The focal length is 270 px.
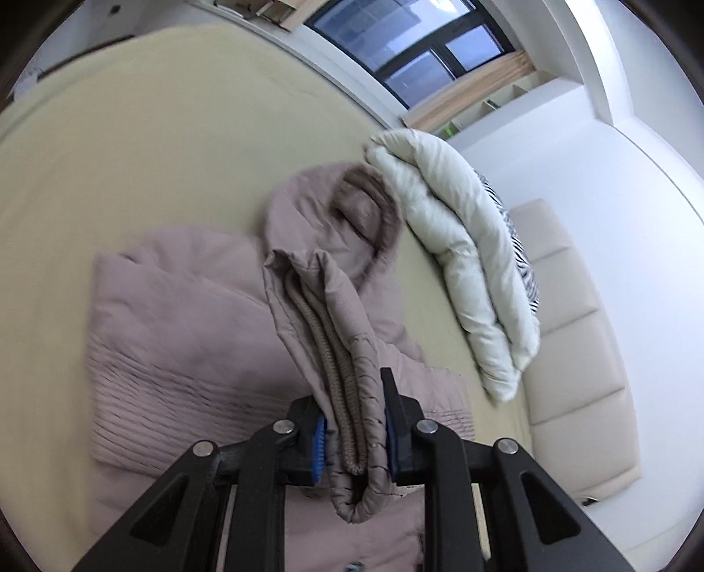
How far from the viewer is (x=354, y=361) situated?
95 millimetres

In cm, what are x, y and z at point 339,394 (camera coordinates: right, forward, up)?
(-0.4, 9.6, -3.3)

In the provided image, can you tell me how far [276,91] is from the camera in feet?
1.858

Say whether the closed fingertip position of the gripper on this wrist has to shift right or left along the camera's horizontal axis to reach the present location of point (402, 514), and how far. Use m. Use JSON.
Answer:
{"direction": "right", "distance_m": 0.066}

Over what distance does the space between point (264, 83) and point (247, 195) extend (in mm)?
500

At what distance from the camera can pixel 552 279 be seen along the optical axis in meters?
1.178

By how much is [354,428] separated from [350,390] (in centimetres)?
1.4

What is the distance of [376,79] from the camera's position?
199.2 cm

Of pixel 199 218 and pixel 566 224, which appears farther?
pixel 566 224

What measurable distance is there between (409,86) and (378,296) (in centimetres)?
275.9

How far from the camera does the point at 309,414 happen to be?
0.293 ft

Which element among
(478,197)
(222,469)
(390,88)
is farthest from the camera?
(390,88)

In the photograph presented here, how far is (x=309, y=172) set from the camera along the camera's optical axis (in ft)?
1.170

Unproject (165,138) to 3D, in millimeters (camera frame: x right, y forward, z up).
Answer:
(-253, 254, 227)

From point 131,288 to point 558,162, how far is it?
2.457 meters

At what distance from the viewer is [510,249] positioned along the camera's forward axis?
0.678 meters

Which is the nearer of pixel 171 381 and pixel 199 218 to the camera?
pixel 171 381

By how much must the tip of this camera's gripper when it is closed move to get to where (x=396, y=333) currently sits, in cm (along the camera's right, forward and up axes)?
(6.8, 27.8, -0.9)

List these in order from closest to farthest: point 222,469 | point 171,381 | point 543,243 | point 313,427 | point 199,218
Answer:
point 222,469, point 313,427, point 171,381, point 199,218, point 543,243

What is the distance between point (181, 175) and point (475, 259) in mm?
727

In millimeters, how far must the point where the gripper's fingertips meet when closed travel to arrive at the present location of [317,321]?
42

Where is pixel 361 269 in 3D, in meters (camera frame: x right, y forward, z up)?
(0.015, 0.420, 0.055)

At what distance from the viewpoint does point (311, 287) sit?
104 mm

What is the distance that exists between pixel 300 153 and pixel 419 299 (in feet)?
1.403

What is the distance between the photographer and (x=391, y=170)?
76.9cm

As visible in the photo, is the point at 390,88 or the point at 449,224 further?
the point at 390,88

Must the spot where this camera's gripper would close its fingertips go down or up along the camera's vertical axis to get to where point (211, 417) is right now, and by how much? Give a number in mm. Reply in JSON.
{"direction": "down", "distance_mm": 52}
